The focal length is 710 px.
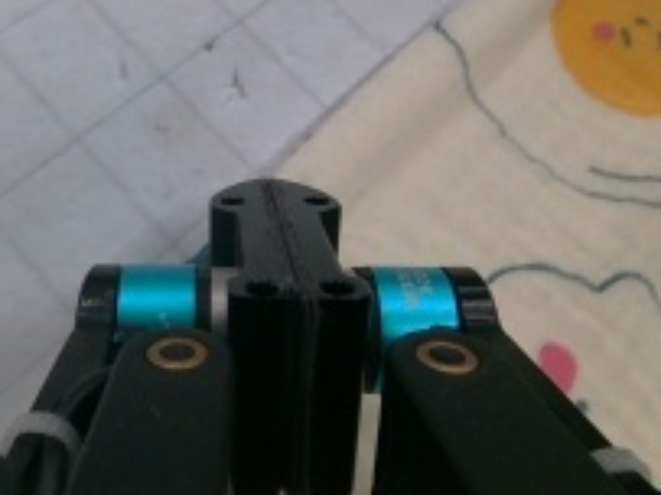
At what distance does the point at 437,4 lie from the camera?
5.95 inches

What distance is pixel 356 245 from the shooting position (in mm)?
120

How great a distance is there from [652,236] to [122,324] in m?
0.11

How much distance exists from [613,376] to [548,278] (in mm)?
20

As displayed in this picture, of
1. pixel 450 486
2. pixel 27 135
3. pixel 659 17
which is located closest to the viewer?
pixel 450 486

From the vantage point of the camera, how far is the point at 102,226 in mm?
109

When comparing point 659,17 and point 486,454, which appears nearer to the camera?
point 486,454

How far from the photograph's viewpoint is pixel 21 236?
0.341 feet

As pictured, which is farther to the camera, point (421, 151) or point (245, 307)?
point (421, 151)

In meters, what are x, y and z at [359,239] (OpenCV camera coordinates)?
(0.004, -0.001, 0.122)

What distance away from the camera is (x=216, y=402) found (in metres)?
0.06

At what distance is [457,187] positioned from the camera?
138 millimetres

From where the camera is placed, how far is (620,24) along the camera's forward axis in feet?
0.55

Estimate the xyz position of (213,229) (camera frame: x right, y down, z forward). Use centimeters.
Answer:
(-1.5, -0.2, 9.1)

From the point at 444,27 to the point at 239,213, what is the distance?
0.08m

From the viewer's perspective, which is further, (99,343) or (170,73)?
(170,73)

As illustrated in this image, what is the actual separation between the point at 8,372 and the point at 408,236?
0.07 m

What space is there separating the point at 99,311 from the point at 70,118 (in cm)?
4.9

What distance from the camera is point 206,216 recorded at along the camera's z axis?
11.7 centimetres

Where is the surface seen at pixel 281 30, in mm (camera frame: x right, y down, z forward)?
(-10, -42, 135)

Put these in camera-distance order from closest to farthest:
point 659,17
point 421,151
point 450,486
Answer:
point 450,486
point 421,151
point 659,17

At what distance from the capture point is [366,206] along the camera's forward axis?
12.9cm
